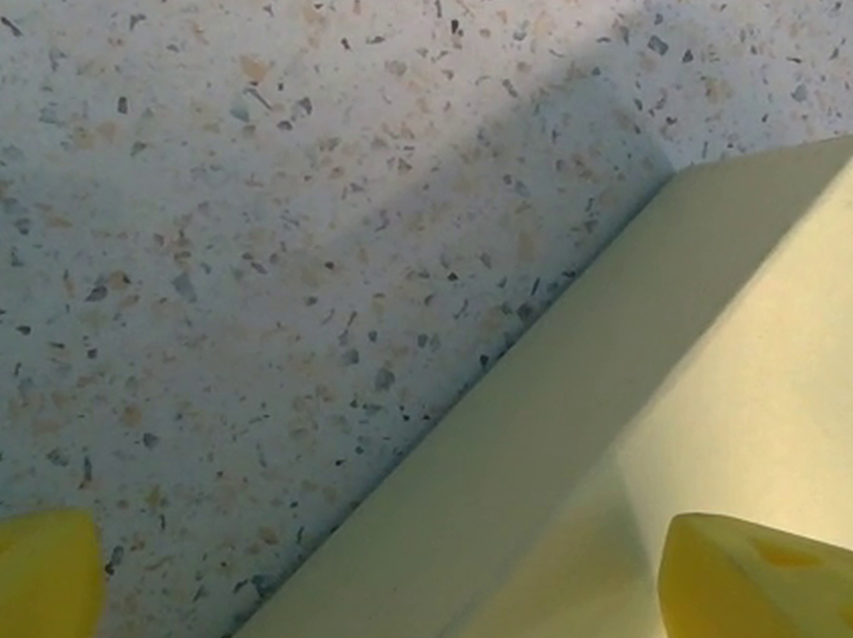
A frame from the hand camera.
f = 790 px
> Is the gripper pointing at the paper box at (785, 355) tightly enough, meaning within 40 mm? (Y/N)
N
